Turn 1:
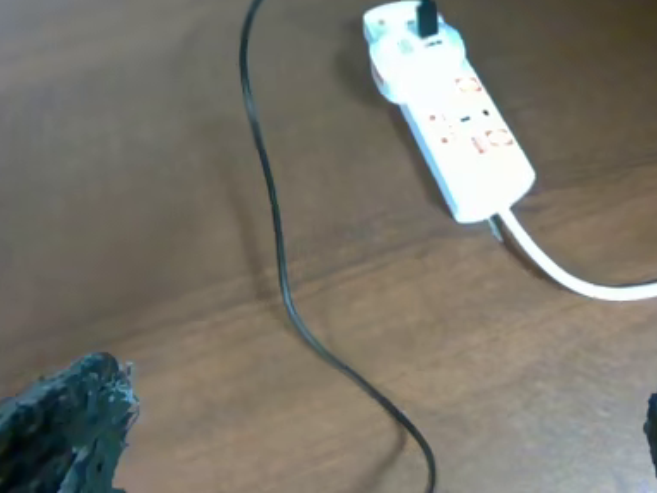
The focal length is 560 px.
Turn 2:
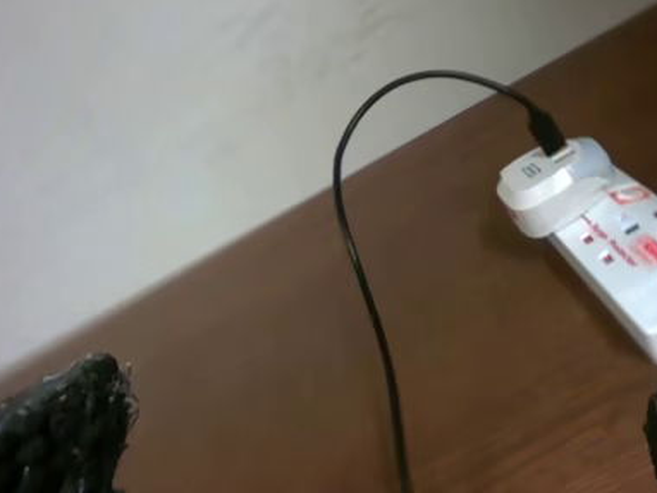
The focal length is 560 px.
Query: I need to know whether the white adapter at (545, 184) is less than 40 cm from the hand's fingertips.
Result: Yes.
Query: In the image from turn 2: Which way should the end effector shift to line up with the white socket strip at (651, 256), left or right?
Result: Looks like right.
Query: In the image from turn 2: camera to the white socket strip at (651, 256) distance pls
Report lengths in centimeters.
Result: That's 29.4 cm.
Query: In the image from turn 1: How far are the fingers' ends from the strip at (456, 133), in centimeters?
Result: I estimate 33.4 cm.
